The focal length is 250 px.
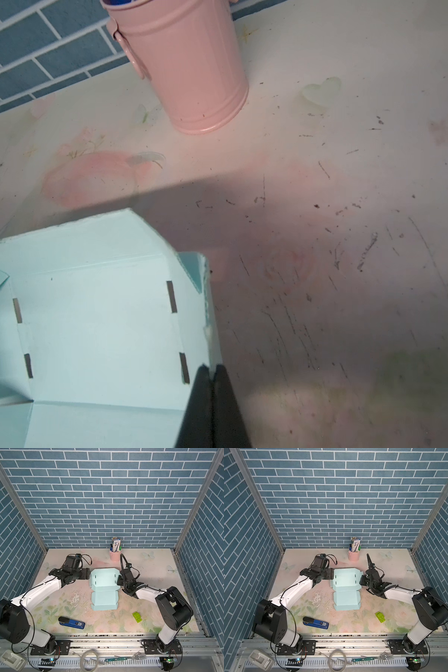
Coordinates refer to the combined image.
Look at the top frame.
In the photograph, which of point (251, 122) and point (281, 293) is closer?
point (281, 293)

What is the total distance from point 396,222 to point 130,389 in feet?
0.70

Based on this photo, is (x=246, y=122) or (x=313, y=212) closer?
(x=313, y=212)

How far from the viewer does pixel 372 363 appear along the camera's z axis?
0.498 feet

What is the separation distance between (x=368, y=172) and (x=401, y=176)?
0.84 inches

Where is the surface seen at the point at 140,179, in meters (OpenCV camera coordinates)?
(-0.091, -0.044, 0.271)

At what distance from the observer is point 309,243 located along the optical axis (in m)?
0.19

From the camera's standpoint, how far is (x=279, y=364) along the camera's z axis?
0.16m

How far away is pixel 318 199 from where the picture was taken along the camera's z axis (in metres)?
0.20

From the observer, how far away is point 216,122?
26.1 cm

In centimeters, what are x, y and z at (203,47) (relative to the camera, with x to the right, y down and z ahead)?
(-1.7, -13.0, 20.4)

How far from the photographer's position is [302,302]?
0.577ft

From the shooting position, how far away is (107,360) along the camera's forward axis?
0.17m

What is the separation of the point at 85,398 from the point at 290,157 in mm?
243

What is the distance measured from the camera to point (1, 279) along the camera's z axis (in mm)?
183

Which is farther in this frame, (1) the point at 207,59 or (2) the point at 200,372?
(1) the point at 207,59

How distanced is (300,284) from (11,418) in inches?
9.30
